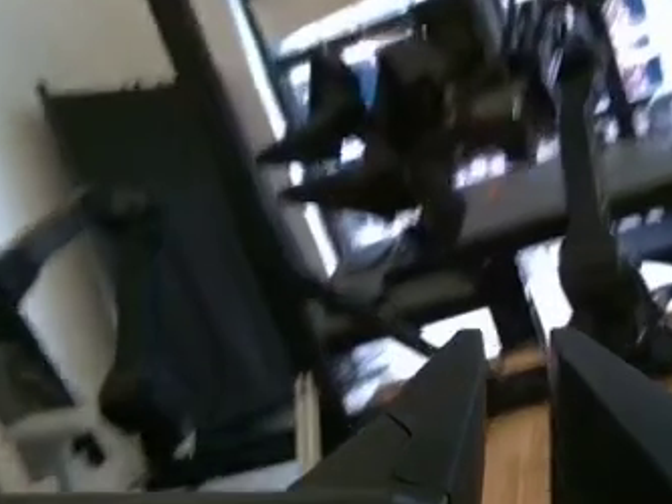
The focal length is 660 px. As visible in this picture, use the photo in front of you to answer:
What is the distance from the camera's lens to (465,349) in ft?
0.306

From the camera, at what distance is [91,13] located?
3.653m

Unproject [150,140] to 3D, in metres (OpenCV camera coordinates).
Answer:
(-0.899, -0.560, 3.484)

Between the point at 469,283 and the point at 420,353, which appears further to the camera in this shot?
the point at 469,283

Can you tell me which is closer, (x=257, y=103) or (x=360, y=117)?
(x=360, y=117)

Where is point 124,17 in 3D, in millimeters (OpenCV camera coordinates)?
(-1065, -1215, 3608)

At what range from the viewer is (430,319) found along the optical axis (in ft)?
3.729

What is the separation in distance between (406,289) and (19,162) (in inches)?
98.76

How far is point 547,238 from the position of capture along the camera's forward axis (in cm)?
104.2

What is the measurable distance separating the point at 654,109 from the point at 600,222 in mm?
2500

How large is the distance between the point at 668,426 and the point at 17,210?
333.3 centimetres

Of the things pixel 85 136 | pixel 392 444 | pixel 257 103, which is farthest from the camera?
pixel 257 103

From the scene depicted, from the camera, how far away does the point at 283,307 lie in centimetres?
80.2

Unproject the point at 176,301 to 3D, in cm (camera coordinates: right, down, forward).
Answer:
(-76.7, 24.7, 346.9)

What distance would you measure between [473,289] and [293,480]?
1.516 ft

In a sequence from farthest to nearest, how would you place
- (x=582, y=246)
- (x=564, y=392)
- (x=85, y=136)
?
(x=85, y=136) > (x=582, y=246) > (x=564, y=392)

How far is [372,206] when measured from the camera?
445 millimetres

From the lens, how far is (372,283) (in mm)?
1288

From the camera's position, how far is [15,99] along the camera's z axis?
3253mm

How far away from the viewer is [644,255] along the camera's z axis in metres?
2.520

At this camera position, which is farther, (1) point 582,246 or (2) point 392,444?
(1) point 582,246

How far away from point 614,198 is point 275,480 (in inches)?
26.75

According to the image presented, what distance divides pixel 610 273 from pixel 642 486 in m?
0.660
